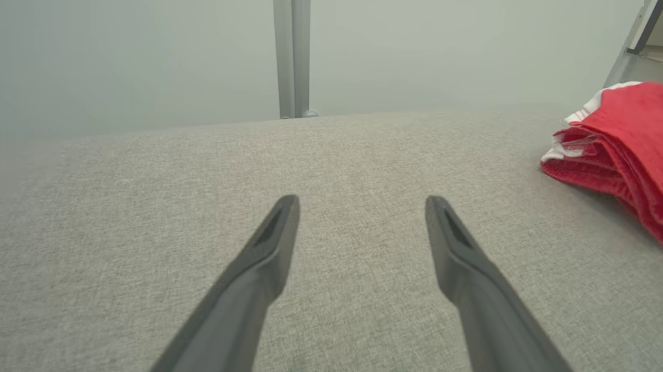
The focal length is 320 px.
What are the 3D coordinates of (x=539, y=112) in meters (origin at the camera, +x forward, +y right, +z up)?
(0.464, 0.319, 0.114)

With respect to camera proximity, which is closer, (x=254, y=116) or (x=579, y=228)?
(x=579, y=228)

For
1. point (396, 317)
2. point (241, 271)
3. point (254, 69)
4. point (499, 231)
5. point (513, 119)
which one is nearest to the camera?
point (241, 271)

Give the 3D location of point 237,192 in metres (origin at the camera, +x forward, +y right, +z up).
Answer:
(0.246, -0.071, -0.005)

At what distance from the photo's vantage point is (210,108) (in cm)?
64.9

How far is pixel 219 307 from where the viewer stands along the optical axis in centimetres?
6.6

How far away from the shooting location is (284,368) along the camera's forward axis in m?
0.14

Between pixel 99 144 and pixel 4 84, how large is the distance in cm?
39.5

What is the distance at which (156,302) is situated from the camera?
0.553 feet

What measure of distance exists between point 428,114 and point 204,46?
0.42m

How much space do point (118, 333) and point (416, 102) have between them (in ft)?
2.51

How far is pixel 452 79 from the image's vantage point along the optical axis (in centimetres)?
78.5

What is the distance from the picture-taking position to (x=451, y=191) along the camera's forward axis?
0.26m

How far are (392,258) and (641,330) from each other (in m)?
0.15

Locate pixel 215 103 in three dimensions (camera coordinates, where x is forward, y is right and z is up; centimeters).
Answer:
(64.5, -23.0, 16.5)

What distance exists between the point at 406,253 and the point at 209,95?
0.56 m

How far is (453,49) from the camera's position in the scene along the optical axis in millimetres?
739

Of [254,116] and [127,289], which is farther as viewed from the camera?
[254,116]

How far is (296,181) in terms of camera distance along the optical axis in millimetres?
260

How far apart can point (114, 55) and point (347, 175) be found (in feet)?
1.70

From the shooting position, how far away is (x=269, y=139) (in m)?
0.33

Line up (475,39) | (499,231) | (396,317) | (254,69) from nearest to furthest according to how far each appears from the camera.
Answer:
(396,317) → (499,231) → (254,69) → (475,39)

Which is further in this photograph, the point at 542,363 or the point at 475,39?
the point at 475,39
